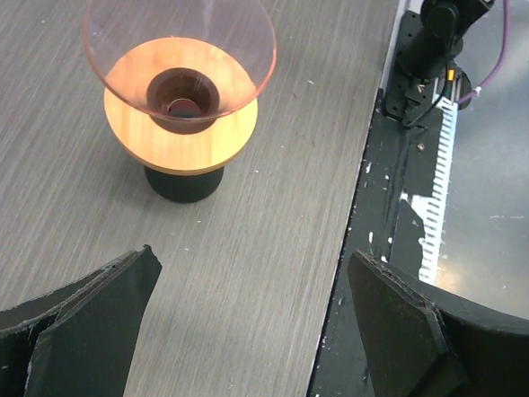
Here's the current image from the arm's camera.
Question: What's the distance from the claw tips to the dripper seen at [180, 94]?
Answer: around 203mm

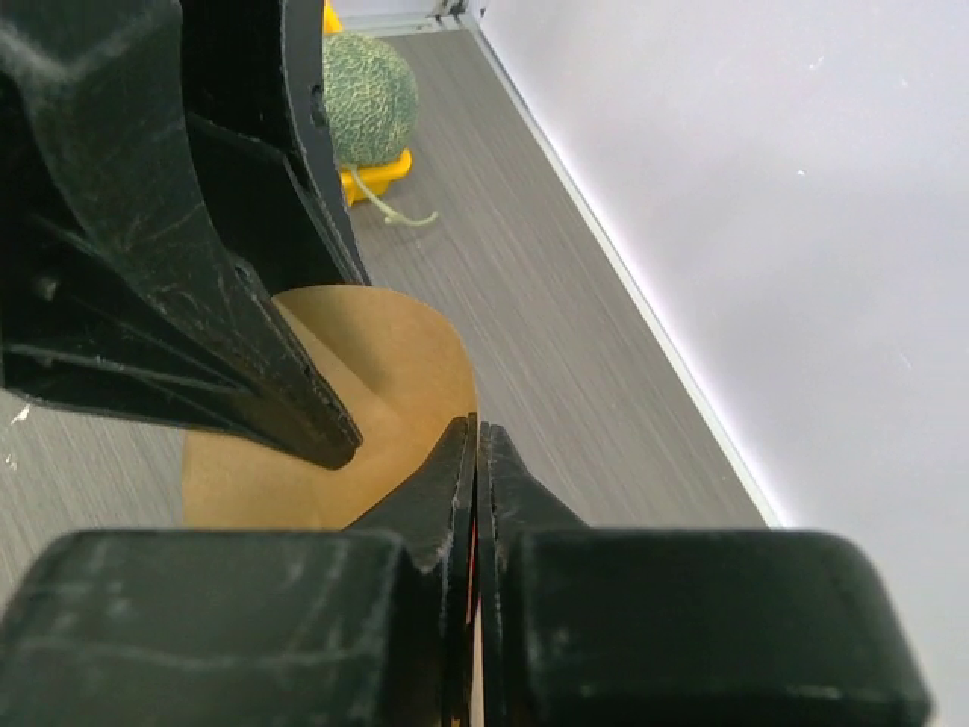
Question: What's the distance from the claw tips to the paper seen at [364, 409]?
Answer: around 30mm

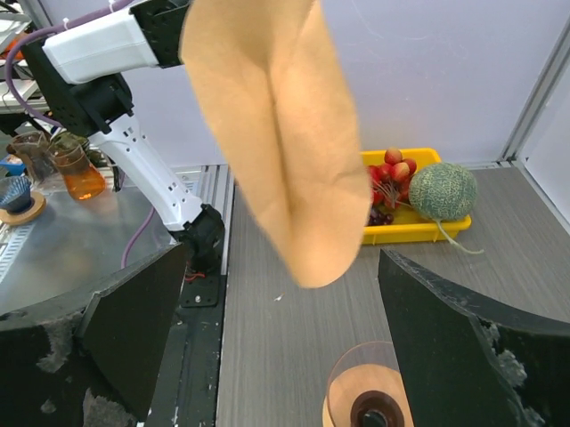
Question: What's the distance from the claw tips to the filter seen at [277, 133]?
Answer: around 57mm

